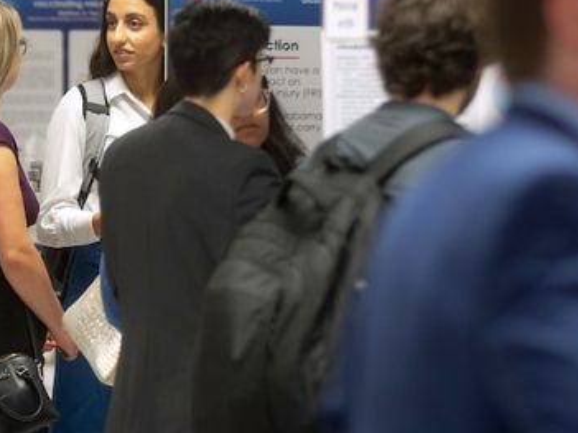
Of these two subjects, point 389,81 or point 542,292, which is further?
point 389,81

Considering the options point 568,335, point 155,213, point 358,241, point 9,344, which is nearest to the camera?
point 568,335

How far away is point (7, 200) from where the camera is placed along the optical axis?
379 inches

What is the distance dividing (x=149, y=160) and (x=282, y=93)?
124cm

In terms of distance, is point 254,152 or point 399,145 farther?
point 254,152

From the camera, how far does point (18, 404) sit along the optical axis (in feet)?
31.4

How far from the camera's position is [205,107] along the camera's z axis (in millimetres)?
7798

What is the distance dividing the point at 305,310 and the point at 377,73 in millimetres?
768

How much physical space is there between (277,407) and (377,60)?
618 mm

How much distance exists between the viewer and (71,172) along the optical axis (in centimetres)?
1025

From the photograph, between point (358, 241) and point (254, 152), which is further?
point (254, 152)

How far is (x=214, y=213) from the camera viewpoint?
7665 millimetres

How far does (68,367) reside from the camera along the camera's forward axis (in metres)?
10.3

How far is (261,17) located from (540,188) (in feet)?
14.5

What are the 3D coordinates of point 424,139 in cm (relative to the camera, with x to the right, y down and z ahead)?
(20, -11, 640)

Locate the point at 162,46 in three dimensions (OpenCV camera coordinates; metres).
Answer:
(-0.30, -0.40, 10.27)

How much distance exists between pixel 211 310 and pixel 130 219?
1442 mm

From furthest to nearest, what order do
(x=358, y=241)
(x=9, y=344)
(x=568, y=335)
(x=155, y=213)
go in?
1. (x=9, y=344)
2. (x=155, y=213)
3. (x=358, y=241)
4. (x=568, y=335)

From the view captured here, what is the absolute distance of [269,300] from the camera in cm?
632

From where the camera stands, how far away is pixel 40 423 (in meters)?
9.58

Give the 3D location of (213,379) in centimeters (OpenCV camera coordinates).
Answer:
(-11, 24, 636)

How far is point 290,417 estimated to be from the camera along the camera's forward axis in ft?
20.6

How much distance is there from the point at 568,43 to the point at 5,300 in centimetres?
629
